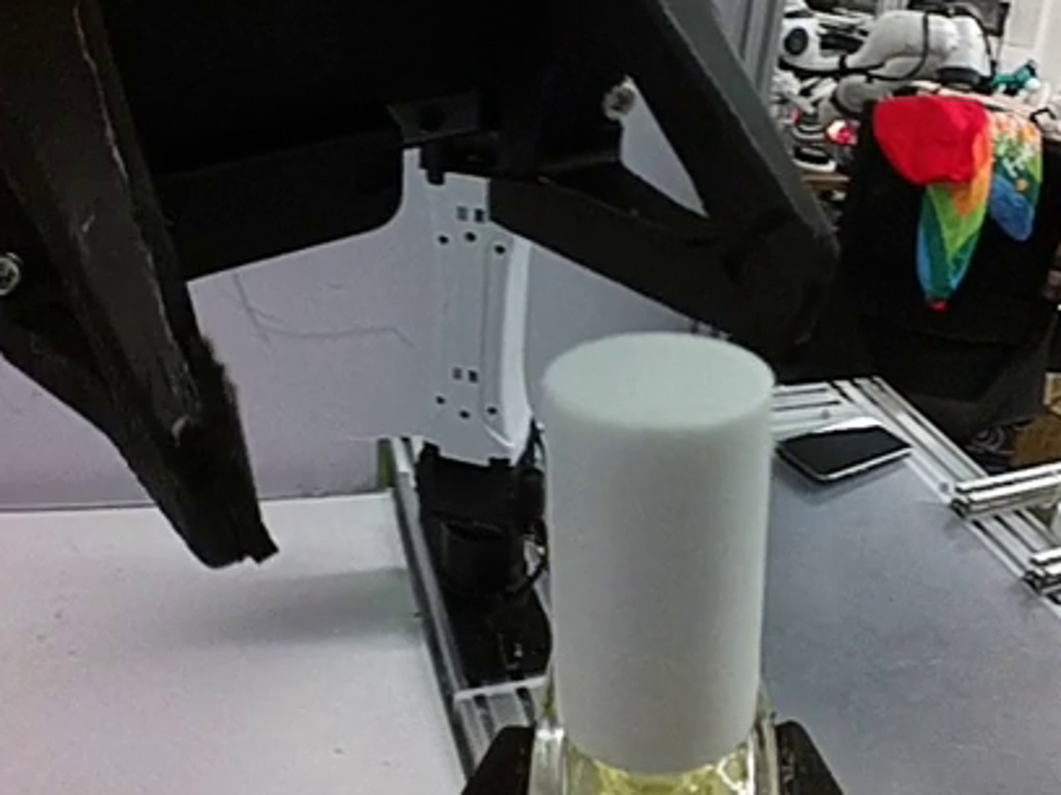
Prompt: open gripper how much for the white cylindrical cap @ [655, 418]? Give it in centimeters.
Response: 1.5 cm.

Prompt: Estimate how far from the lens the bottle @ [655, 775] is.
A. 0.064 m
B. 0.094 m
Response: A

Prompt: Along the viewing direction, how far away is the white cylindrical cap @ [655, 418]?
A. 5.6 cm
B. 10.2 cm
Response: A

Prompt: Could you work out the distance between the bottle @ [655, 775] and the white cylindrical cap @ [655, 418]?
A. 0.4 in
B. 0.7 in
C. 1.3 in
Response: C

